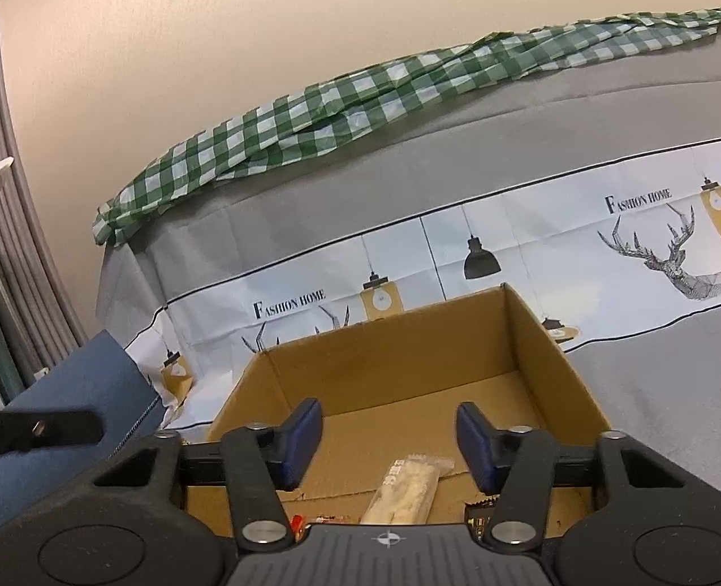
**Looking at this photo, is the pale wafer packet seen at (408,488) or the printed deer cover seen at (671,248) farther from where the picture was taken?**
The printed deer cover

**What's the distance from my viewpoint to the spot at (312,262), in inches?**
27.6 in

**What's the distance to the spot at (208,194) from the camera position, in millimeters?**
717 mm

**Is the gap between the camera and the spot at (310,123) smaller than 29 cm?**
No

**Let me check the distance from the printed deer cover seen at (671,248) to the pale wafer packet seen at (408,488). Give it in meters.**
0.560 m

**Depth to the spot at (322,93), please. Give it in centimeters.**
68.6 cm

